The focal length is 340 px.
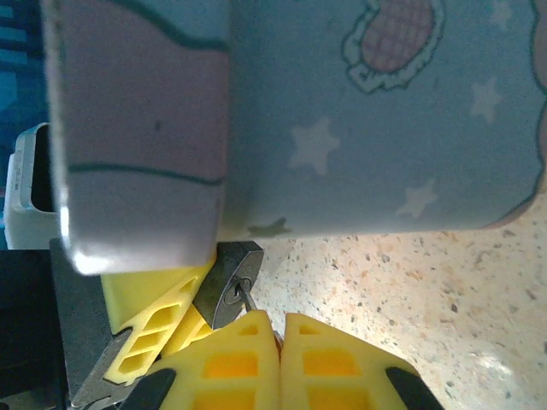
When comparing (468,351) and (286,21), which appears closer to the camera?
(286,21)

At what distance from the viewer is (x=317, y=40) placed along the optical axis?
5.2 centimetres

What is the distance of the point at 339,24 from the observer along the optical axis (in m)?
0.052

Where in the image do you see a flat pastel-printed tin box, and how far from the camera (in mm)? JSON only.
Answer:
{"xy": [385, 128], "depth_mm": 58}

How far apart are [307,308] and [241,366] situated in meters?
0.092

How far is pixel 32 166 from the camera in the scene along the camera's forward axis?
0.150 m

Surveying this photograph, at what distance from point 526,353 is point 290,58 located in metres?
0.083

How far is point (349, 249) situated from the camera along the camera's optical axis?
131mm

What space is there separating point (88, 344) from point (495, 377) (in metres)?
0.112

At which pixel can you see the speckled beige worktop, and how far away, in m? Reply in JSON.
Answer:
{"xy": [411, 290], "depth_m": 0.105}

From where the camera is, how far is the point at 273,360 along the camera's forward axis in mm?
67

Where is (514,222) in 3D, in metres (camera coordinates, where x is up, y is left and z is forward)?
(-0.004, -0.056, 0.077)

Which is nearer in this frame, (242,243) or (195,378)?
(195,378)

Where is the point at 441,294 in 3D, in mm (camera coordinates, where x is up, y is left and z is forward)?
(-26, -48, 95)

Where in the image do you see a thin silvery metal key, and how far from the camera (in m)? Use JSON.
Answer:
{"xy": [245, 297], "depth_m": 0.125}

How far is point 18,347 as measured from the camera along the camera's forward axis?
116 mm

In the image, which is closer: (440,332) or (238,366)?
(238,366)

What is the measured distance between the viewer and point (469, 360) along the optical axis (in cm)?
8.8

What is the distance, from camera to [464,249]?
8.8 centimetres

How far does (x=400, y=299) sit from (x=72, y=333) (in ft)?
0.345
